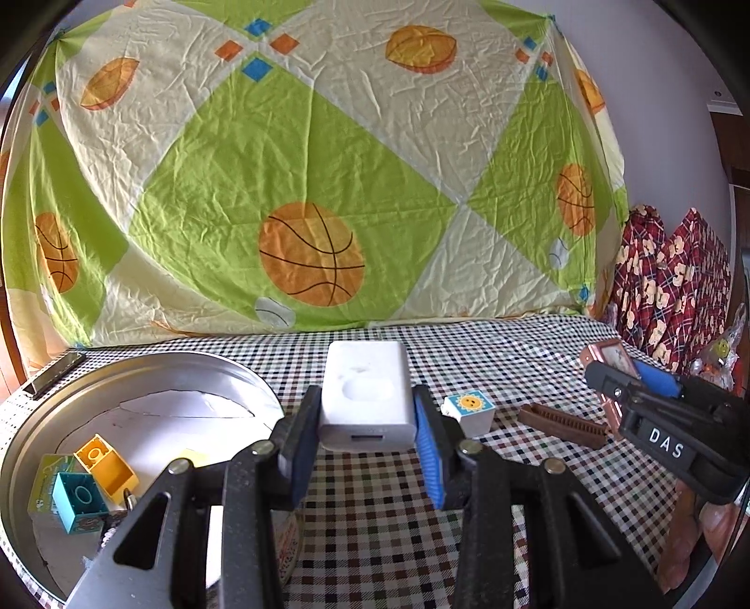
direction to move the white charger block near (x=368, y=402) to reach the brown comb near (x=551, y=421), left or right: right
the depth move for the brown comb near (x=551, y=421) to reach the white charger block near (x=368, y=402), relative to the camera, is closer
